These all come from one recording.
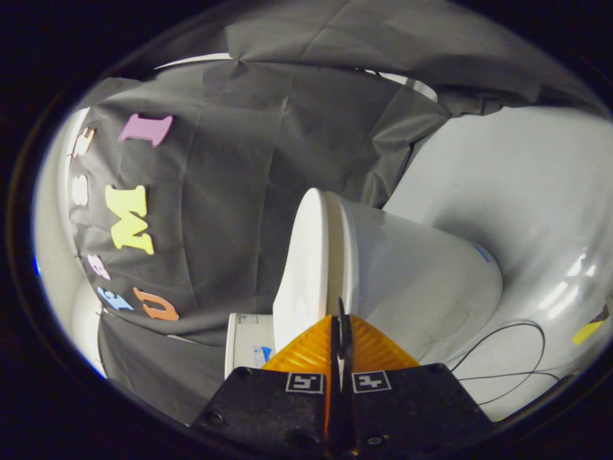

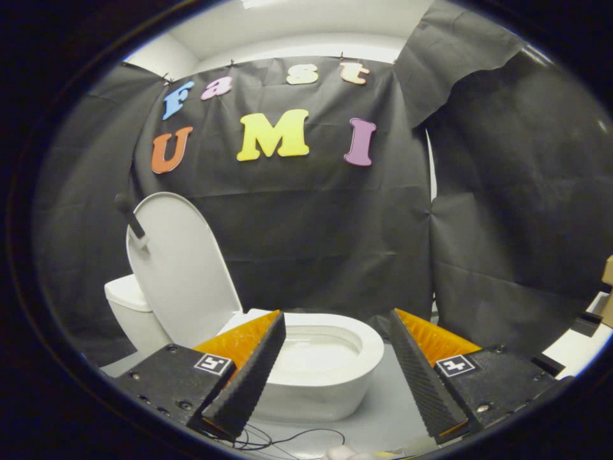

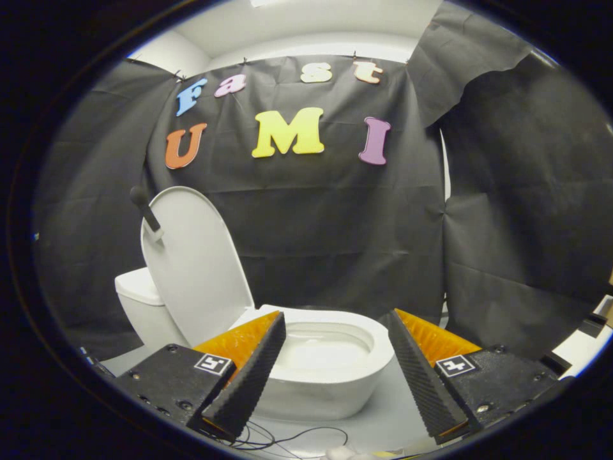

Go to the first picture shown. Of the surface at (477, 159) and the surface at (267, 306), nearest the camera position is the surface at (477, 159).
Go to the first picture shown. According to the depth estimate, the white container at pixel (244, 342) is 48.1cm from the camera.
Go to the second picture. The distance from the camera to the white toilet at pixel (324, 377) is 29.6cm.
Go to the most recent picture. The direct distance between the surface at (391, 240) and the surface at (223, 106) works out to 145.1cm.
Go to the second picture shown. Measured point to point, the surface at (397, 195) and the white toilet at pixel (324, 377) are 98.5cm apart.
